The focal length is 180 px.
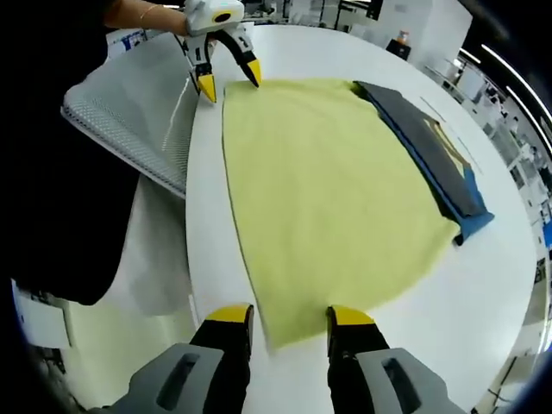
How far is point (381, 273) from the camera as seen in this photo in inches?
5.28

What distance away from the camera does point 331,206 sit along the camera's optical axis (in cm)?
15.6

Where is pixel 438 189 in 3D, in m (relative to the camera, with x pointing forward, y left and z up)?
(0.172, -0.195, 0.042)

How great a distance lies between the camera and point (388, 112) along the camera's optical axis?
22.5 cm

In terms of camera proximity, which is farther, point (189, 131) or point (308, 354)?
point (189, 131)

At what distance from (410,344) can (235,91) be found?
39.3 cm

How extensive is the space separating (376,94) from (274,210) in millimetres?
300

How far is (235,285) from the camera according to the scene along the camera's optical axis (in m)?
0.127

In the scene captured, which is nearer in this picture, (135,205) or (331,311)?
(331,311)

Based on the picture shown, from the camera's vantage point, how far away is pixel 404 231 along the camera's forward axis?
151mm

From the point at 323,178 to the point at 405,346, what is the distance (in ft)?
0.579

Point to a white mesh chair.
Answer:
(129, 103)

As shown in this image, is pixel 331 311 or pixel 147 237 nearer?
pixel 331 311

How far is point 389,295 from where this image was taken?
5.00 inches

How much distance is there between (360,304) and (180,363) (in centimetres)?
12.6

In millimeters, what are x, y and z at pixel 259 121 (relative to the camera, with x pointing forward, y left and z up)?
(199, 34, 125)

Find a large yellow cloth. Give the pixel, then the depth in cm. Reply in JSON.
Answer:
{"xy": [329, 189], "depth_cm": 16.3}

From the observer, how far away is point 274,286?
0.418ft

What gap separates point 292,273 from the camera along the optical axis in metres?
0.132
